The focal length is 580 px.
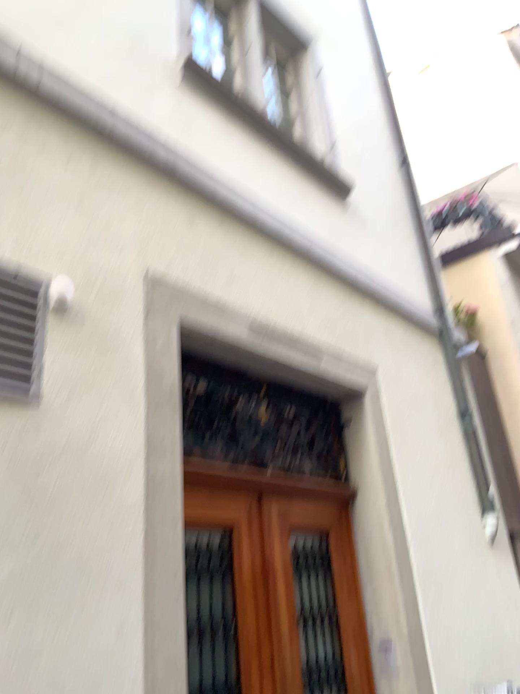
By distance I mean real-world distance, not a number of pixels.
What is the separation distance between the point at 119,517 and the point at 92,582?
0.24 metres

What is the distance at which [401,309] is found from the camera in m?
4.74

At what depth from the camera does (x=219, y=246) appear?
10.4 feet

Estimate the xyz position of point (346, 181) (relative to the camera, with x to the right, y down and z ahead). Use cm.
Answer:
(71, -135, 479)

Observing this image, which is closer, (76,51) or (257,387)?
(76,51)

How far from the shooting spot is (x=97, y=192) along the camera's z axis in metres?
2.59

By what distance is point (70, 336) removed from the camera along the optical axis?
2.21 m

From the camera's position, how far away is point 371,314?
4340 millimetres

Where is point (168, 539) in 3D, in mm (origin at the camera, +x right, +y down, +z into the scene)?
(-357, 745, 2225)

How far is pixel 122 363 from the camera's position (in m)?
2.37

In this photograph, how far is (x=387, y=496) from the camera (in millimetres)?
3590

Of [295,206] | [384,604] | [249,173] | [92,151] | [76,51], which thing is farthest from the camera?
[295,206]

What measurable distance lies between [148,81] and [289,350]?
169 centimetres

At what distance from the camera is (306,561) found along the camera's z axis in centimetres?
330

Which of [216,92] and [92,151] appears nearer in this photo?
[92,151]

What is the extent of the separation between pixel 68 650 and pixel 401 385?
3.10m

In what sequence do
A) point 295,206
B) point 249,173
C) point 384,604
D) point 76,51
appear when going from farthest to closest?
point 295,206 → point 249,173 → point 384,604 → point 76,51

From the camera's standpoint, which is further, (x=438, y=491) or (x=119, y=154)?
(x=438, y=491)

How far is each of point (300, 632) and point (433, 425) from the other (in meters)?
2.04

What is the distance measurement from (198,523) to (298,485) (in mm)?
714

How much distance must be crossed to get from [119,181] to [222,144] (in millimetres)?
1039

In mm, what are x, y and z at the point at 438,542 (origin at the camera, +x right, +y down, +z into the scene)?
(1190, 1318, 3885)

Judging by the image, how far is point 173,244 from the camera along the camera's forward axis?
2.87 metres
